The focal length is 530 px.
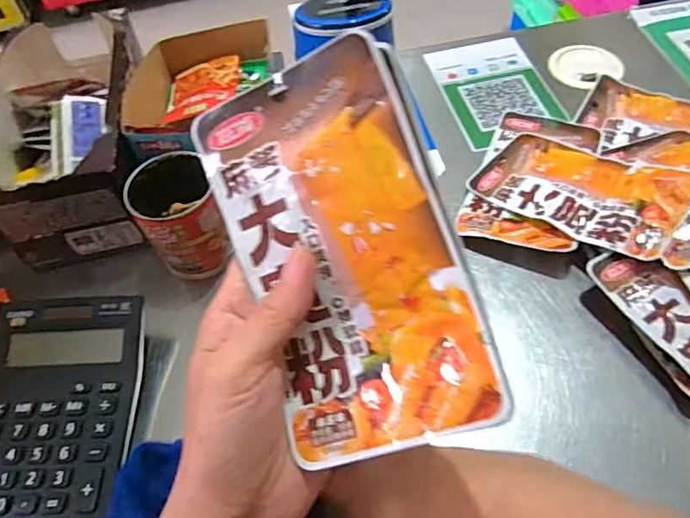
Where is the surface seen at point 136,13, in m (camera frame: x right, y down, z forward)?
(-0.790, -0.930, 2.017)

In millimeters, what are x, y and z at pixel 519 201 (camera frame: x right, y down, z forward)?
(136, -45, 413)

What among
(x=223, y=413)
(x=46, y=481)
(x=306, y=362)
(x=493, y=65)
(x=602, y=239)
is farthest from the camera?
(x=493, y=65)

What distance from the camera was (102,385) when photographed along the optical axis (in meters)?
0.34

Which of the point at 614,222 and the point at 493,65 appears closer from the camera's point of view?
the point at 614,222

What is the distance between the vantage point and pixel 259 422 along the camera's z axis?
0.20 metres

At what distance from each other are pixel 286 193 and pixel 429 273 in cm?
6.6

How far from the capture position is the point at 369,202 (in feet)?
0.67

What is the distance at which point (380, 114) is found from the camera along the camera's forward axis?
0.20 meters

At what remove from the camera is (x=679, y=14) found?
0.56m

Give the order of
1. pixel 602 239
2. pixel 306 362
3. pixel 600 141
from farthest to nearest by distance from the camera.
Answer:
pixel 600 141 > pixel 602 239 > pixel 306 362

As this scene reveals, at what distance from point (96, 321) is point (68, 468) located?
9.1cm

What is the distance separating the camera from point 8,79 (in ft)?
1.44

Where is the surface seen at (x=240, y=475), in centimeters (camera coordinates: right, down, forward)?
(-3.9, 8.1, 20.0)

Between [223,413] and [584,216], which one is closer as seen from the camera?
[223,413]

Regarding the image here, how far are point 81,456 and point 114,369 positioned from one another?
53 mm

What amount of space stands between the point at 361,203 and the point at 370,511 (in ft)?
0.45

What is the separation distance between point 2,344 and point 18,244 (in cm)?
7.8

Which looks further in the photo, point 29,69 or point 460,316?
point 29,69

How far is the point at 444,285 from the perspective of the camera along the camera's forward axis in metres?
0.20

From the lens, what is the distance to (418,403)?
0.20 metres

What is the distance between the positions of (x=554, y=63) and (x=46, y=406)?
52.2cm

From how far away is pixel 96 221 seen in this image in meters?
0.40
